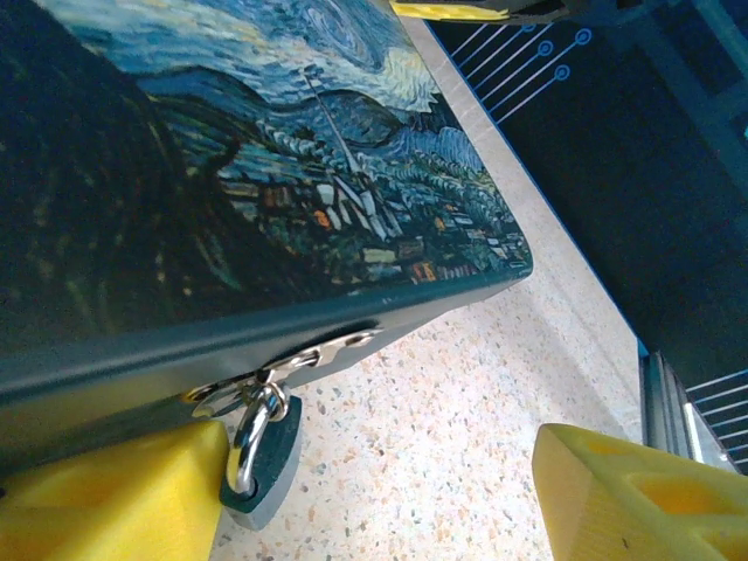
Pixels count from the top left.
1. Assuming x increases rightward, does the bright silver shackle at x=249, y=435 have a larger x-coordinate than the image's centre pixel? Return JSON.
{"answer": "no"}
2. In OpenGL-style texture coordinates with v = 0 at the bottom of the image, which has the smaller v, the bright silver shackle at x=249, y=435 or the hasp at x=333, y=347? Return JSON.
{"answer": "the bright silver shackle"}
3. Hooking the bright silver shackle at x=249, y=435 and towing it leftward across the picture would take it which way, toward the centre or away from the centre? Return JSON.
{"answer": "away from the centre"}
